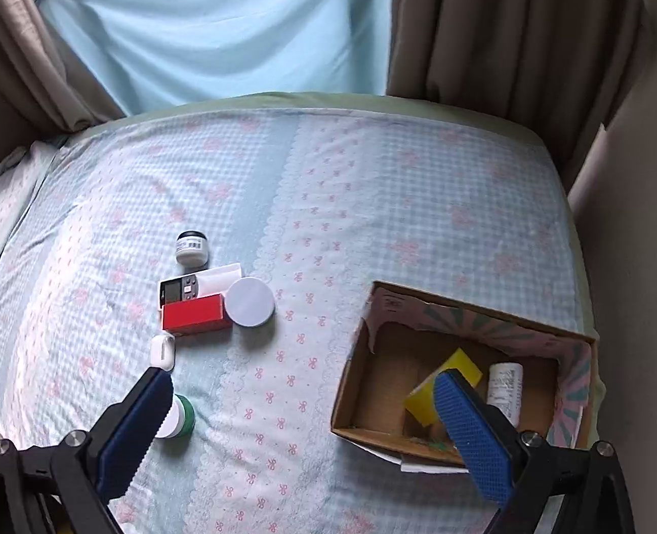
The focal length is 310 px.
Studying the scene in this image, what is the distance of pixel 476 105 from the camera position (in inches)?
25.20

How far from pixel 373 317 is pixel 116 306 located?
0.436 meters

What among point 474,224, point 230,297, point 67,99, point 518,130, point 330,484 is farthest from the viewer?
point 67,99

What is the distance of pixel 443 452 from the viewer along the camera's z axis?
26.7 cm

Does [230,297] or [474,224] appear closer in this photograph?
[230,297]

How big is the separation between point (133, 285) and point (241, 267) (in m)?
0.207

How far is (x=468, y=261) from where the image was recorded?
442mm

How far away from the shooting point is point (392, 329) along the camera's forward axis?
400 mm

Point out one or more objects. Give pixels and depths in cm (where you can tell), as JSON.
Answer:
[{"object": "small dark-lidded jar", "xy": [193, 246], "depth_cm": 46.2}, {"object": "red box", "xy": [196, 314], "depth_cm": 41.1}, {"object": "white pill bottle", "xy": [504, 391], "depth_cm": 31.4}, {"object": "yellow tape roll", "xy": [423, 404], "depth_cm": 30.8}, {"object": "wall", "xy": [644, 241]}, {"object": "cardboard box", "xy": [351, 393]}]

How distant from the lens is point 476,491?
0.954 feet

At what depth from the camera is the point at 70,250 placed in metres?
0.517

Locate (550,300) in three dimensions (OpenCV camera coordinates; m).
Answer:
(0.353, 0.048, 0.399)

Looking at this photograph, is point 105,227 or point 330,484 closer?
point 330,484

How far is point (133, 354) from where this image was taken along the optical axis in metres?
0.418

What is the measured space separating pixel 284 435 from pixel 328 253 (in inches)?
10.51

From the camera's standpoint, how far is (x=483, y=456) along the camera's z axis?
0.069m

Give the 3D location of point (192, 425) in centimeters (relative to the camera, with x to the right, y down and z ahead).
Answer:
(-18.8, 22.2, 36.6)

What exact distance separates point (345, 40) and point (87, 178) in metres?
0.820
